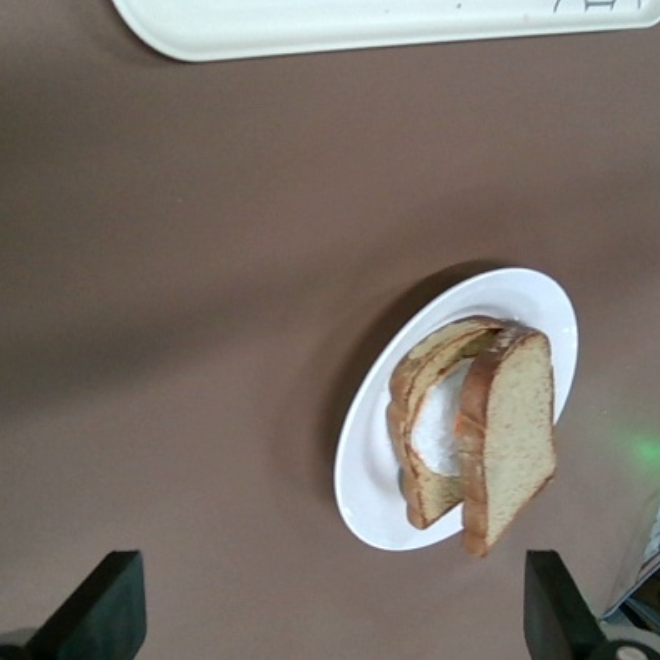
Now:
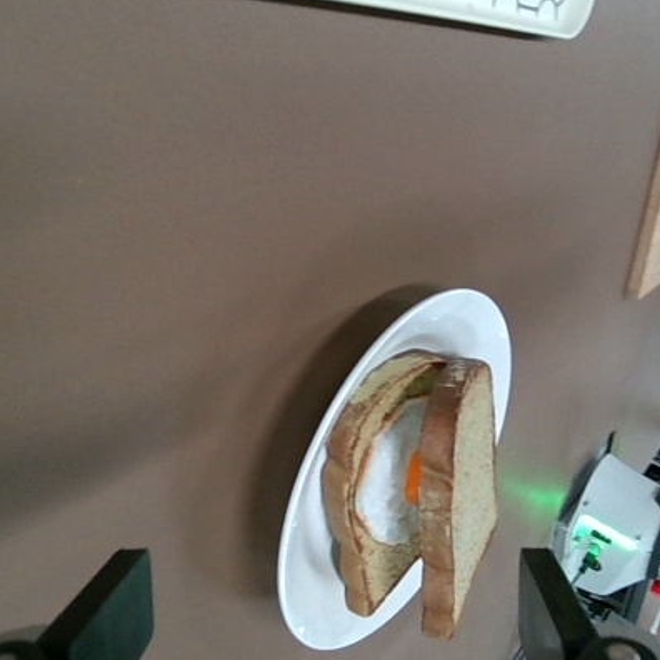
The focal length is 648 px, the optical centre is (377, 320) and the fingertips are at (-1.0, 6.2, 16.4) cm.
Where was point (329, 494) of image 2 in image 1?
[391, 429]
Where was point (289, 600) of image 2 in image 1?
[346, 504]
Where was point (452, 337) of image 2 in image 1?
[512, 307]
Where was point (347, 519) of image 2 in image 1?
[404, 450]
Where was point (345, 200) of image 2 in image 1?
[402, 195]
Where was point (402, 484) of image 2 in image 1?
[452, 427]
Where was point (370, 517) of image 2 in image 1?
[423, 451]
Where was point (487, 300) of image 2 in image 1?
[544, 278]
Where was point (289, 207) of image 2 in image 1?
[346, 205]
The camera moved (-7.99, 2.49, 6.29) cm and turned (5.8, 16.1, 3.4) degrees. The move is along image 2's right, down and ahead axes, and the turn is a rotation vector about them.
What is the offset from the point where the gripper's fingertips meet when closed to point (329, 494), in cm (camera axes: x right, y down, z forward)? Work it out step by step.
In image 1: (391, 429)
Lens distortion: small
Without the rotation = (391, 429) rotated by (-5.8, -16.1, -3.4) degrees = (212, 508)
Shift in x = 212 - 329 = -117 px
Pixels from centre = 212 - 377 = -165 px
Depth = (focal length * move right - pixels from centre * move ahead) / shift = (648 * (-7.99) - (-165) * 6.29) / (-117) = (-5177.52 - (-1037.85)) / (-117) = -4139.67 / (-117) = 35.4 cm
Right of the camera = (x - centre x) * depth / focal length = (329 - 377) * 35.4 / 648 = -2.6 cm
Down from the camera = (y - centre y) * depth / focal length = (494 - 320) * 35.4 / 648 = 9.5 cm
From the fingertips = (right, down, depth) - fingertips = (-2.6, 9.5, 35.4) - (-1.0, 6.2, 16.4) = (-1.6, 3.3, 19.0) cm
Is that point where the fingertips would close? no
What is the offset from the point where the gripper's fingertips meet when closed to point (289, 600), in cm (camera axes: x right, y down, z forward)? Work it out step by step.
In image 1: (346, 504)
Lens distortion: small
Without the rotation = (346, 504) rotated by (-5.8, -16.1, -3.4) degrees = (166, 597)
Shift in x = 166 - 289 = -123 px
Pixels from centre = 166 - 377 = -211 px
Depth = (focal length * move right - pixels from centre * move ahead) / shift = (648 * (-7.99) - (-211) * 6.29) / (-123) = (-5177.52 - (-1327.19)) / (-123) = -3850.33 / (-123) = 31.3 cm
Right of the camera = (x - centre x) * depth / focal length = (289 - 377) * 31.3 / 648 = -4.3 cm
Down from the camera = (y - centre y) * depth / focal length = (600 - 320) * 31.3 / 648 = 13.5 cm
From the fingertips = (right, down, depth) - fingertips = (-4.3, 13.5, 31.3) - (-1.0, 6.2, 16.4) = (-3.3, 7.3, 14.9) cm
Is that point where the fingertips would close? no
